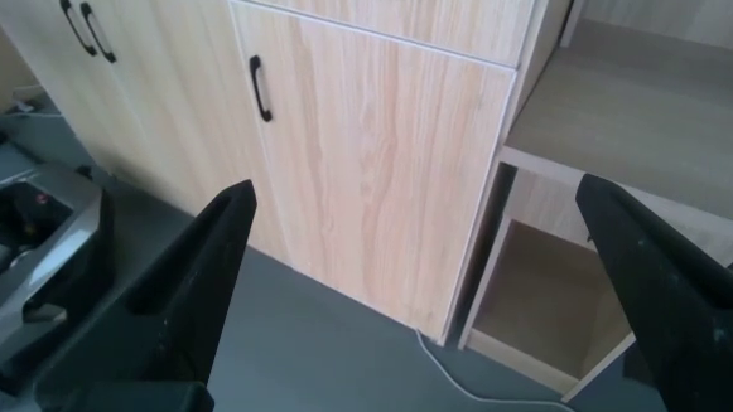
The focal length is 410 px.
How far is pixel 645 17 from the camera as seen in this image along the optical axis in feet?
2.336

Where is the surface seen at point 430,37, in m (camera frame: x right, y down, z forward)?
(0.076, -0.197, 0.488)

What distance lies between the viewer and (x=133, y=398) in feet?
0.209

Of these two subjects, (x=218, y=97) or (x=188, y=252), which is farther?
(x=218, y=97)

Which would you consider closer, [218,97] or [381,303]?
[218,97]

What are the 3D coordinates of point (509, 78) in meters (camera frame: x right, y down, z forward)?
(0.163, -0.145, 0.473)

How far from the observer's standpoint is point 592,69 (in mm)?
647

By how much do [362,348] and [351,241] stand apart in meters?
0.323

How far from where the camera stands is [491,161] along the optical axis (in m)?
0.561

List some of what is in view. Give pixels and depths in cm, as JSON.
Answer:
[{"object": "cupboard doors", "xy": [376, 164], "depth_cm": 67.1}]

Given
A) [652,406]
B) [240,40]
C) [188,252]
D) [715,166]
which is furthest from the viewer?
[652,406]

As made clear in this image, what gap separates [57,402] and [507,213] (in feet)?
2.028

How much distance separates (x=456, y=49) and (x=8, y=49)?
171.5 cm

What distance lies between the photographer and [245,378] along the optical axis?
3.200 feet

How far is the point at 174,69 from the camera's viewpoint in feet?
2.530

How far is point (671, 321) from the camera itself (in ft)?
0.280

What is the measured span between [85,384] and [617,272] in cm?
11.9

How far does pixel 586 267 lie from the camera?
3.355 feet
